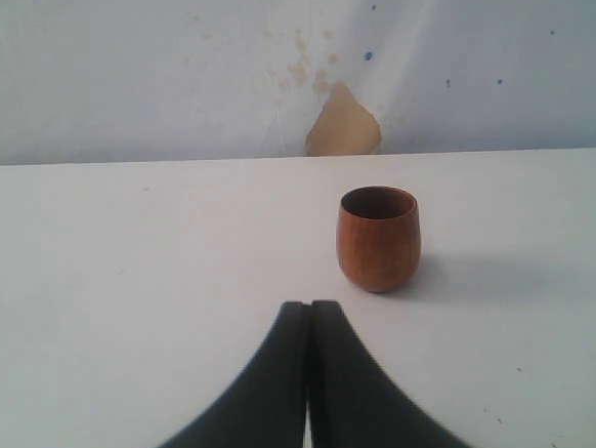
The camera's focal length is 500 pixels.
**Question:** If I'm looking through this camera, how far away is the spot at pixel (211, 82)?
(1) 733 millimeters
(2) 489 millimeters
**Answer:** (1)

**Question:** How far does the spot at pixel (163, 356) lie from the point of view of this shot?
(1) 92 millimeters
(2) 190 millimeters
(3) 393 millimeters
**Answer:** (3)

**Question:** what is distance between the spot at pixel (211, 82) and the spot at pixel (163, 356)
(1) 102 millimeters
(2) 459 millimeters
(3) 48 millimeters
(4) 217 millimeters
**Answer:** (2)

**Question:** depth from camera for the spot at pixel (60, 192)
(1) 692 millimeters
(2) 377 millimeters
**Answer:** (1)

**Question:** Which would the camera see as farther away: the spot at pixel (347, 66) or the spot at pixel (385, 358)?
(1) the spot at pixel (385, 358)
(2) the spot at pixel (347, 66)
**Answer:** (2)

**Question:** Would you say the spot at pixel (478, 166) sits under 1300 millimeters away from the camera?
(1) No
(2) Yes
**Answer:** (2)

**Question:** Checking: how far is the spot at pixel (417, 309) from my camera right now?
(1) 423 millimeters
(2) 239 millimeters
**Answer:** (1)

